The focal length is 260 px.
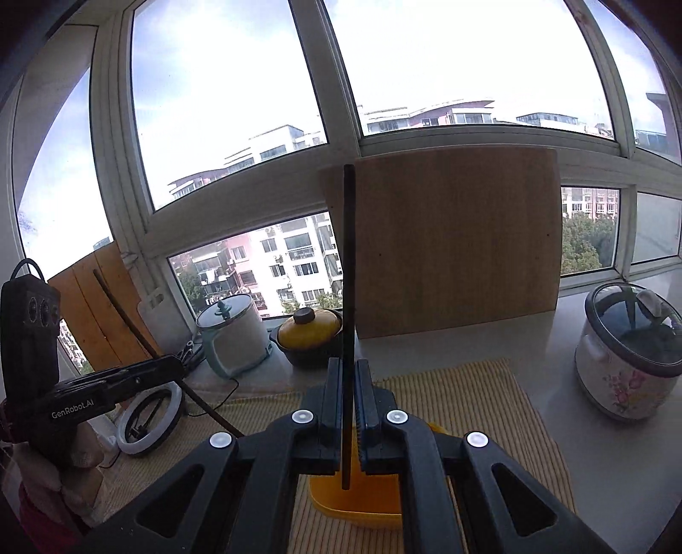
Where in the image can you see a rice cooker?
[631,371]

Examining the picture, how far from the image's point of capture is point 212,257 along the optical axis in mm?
734

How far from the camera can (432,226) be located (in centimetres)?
51.5

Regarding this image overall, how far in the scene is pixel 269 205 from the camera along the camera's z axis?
57.5 centimetres

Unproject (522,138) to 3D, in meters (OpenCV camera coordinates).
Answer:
(0.445, -0.390, 0.449)

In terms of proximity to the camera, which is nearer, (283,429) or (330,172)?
(283,429)

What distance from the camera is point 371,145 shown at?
20.66 inches

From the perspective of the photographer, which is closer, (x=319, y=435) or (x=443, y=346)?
(x=319, y=435)

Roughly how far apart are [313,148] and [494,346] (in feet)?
1.938

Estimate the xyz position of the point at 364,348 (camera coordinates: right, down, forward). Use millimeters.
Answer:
(52, 126, 620)

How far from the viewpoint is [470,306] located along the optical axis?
577 millimetres

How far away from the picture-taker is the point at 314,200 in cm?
55.7

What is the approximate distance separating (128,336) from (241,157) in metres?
0.596

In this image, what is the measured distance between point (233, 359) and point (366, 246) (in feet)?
1.355

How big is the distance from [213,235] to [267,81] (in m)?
0.429

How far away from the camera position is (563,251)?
58.3 centimetres

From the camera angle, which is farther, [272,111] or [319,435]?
[272,111]

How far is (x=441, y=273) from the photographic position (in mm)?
555
